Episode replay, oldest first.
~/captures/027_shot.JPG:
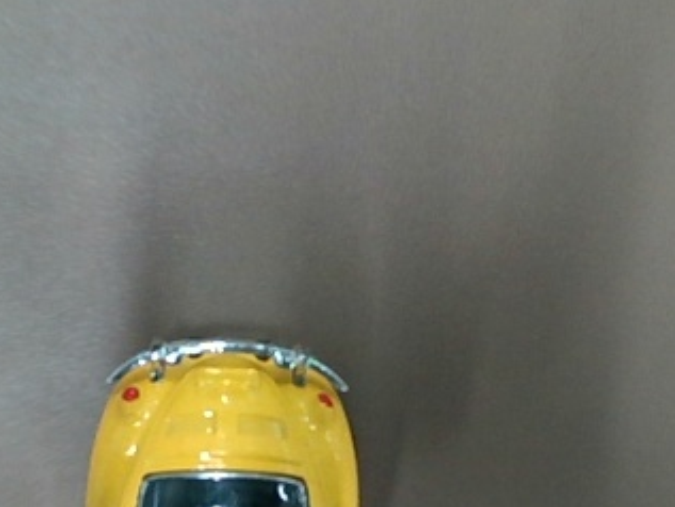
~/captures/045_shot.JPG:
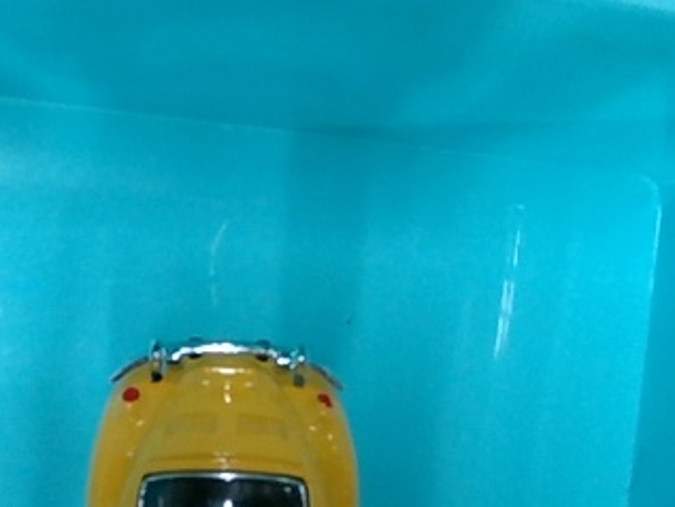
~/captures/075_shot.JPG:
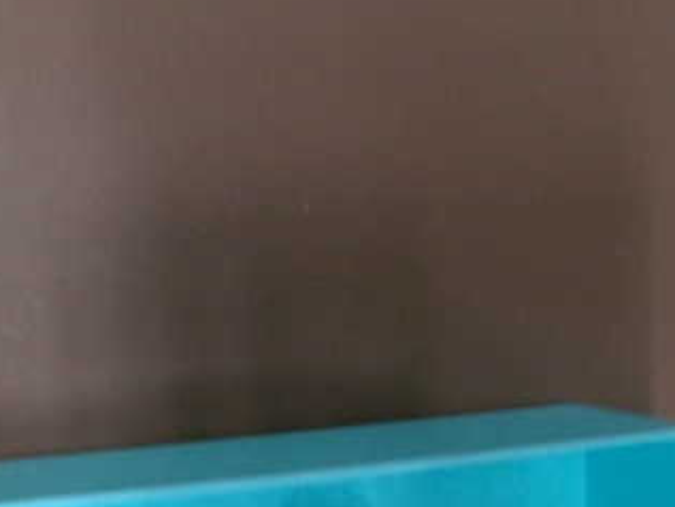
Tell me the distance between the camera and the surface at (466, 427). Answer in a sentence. The distance from the camera to the surface at (466, 427) is 366 millimeters.
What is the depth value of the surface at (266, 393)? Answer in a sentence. In camera coordinates, the surface at (266, 393) has a depth of 377 millimeters.
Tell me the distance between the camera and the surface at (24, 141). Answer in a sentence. The depth of the surface at (24, 141) is 351 millimeters.
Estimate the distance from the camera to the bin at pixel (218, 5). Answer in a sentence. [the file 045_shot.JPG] Measured from the camera, the bin at pixel (218, 5) is 131 millimeters away.
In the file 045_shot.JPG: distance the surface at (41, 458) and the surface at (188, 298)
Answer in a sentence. As the crow flies, the surface at (41, 458) to the surface at (188, 298) is 53 millimeters.
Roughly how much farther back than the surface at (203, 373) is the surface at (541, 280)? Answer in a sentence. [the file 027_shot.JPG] Measured from the camera, the surface at (541, 280) sits behind the surface at (203, 373) by 39 millimeters.
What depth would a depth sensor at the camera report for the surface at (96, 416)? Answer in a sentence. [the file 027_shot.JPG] The picture puts the surface at (96, 416) at a depth of 158 millimeters.
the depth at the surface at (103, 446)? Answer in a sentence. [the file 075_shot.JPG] The z-distance from the camera to the surface at (103, 446) is 357 millimeters.
